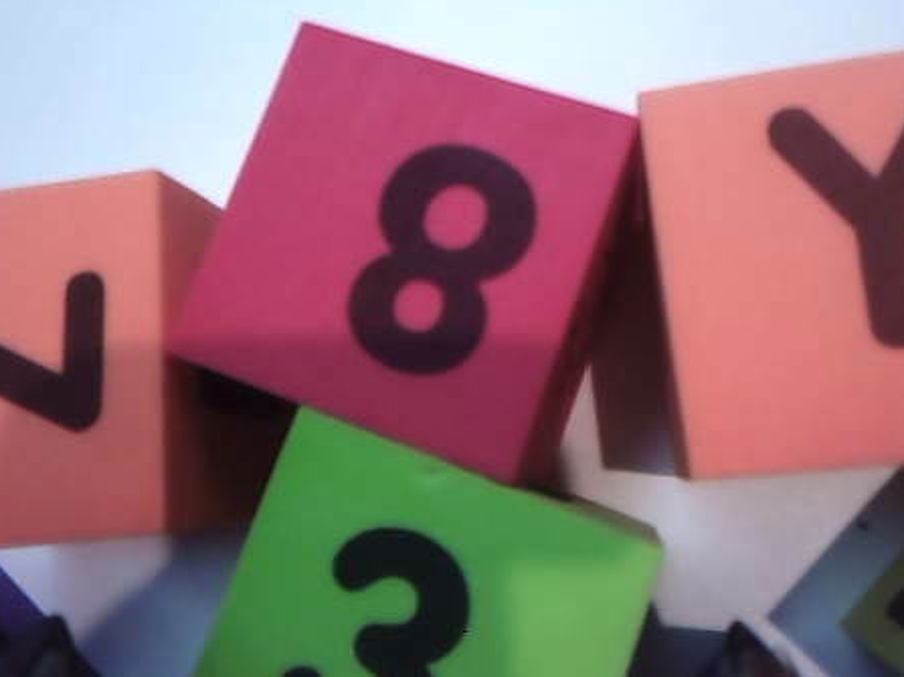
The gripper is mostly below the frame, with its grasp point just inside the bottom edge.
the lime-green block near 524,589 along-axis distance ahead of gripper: 1.5 centimetres
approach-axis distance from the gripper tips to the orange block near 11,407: 3.7 centimetres
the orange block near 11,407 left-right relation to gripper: Left
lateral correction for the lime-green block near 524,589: Right
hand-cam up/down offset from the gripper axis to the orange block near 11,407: Up by 0.4 centimetres
